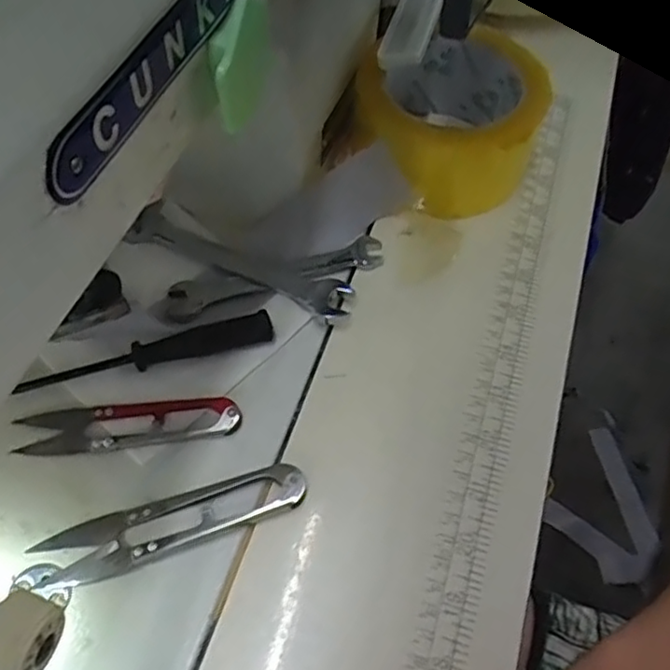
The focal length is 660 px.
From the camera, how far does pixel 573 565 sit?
37.91 inches

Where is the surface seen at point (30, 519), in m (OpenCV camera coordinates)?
(-0.134, 0.081, 0.289)

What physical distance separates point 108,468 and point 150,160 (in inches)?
6.47

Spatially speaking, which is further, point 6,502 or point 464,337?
point 464,337

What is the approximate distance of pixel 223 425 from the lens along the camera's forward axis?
1.007ft

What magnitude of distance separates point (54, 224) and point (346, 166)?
8.87 inches

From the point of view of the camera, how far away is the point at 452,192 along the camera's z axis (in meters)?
0.381

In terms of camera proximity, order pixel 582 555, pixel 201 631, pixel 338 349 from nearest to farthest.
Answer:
pixel 201 631, pixel 338 349, pixel 582 555

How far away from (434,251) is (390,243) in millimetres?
25

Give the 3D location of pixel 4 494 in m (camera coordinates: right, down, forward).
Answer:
(-0.147, 0.071, 0.292)

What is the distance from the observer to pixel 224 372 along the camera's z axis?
32.7 centimetres

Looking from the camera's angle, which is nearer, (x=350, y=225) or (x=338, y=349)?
(x=338, y=349)

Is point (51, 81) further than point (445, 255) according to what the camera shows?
No

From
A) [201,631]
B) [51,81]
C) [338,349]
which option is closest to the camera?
[51,81]

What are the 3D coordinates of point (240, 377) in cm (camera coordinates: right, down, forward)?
(-4.7, 2.1, 32.9)

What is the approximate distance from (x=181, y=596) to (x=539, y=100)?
0.316m

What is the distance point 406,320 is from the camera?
1.132 feet

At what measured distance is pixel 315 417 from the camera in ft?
1.047

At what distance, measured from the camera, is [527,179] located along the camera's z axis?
40.7 cm

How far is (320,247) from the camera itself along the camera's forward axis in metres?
0.368

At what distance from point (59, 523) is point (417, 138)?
260 millimetres

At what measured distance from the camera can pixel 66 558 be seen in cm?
28.2

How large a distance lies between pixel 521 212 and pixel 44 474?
0.294 meters
